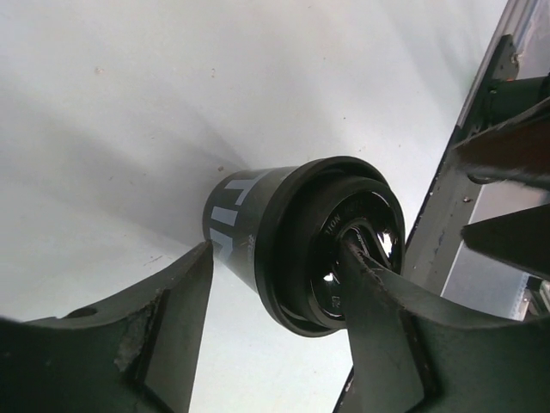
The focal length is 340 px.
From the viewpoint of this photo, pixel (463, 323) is 2.4 in away.
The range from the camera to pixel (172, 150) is 7.9 in.
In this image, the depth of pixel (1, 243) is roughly 6.2 in.
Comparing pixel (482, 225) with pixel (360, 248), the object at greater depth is pixel (482, 225).
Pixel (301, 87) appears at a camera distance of 10.0 in.
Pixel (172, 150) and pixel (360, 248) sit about 4.9 in from each other.
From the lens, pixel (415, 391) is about 2.8 in away.
